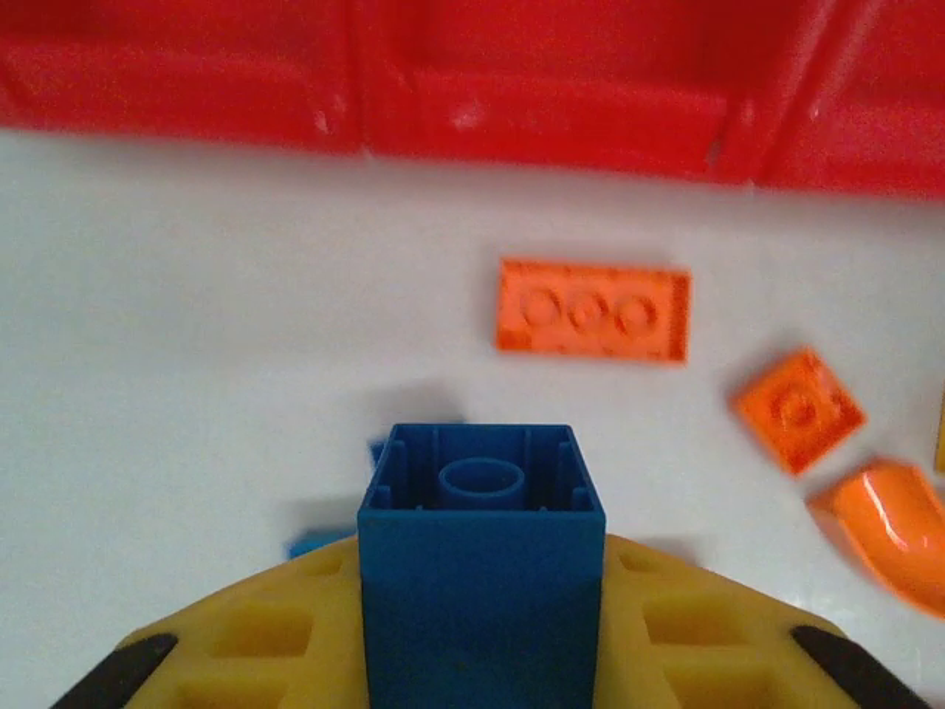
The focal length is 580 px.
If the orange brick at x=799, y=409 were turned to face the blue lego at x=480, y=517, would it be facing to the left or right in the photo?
Left.
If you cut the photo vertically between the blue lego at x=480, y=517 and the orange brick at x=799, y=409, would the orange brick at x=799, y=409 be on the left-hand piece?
No.
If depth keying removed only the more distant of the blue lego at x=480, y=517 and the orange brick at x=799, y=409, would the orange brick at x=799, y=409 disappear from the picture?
Yes.
